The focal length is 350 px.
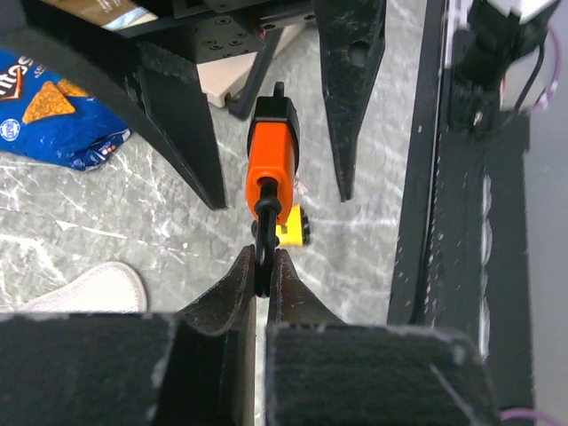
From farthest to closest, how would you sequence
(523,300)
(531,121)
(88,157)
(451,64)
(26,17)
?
(451,64), (531,121), (88,157), (523,300), (26,17)

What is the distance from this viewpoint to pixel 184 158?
16.1 centimetres

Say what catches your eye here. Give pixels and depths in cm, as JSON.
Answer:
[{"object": "grey marbled table", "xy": [373, 257], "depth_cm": 42.2}, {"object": "orange padlock", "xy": [271, 160], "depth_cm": 13.5}]

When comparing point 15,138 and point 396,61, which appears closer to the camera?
point 15,138

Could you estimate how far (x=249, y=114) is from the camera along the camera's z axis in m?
0.497

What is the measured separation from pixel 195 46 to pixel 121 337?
0.515ft

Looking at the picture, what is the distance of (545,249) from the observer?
0.419 metres

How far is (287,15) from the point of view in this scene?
155 mm

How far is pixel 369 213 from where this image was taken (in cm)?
44.4

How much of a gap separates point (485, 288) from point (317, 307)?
394mm

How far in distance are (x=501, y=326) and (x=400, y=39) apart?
0.449 m

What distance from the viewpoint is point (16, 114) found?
459mm

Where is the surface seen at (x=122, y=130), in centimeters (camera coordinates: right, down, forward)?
(-22.1, -11.6, 47.5)

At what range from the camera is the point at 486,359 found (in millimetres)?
373

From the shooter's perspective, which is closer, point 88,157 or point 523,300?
point 523,300

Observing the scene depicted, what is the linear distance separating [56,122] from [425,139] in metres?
0.503

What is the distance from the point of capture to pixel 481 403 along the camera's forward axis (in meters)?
0.031

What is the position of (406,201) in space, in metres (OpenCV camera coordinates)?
(0.162, -0.019, 0.456)
